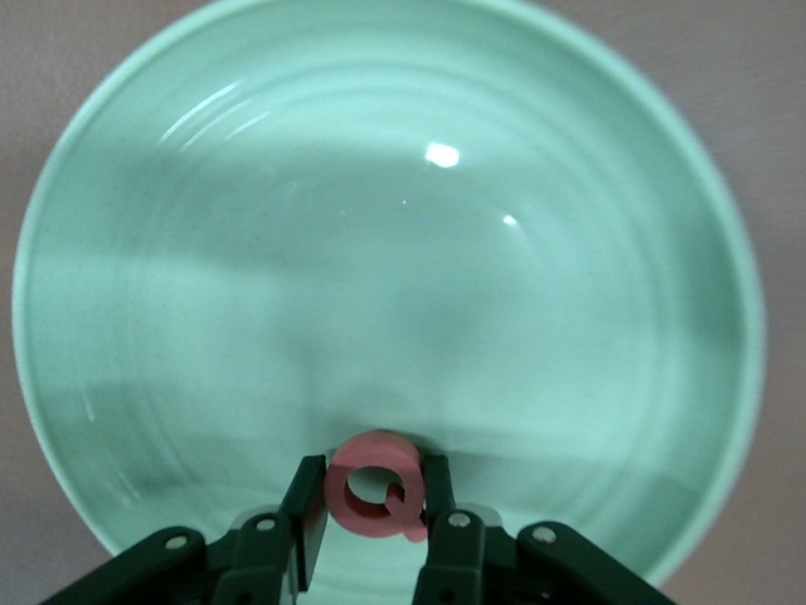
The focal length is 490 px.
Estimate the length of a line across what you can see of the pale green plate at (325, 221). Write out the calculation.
Real span: about 18.9 cm
Edge pixels: (18, 260), (760, 300)
Apparent span = sqrt((760 - 18)^2 + (300 - 260)^2) = 743 px
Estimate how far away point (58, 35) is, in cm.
13.8
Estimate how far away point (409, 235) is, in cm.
13.9
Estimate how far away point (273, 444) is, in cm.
15.9
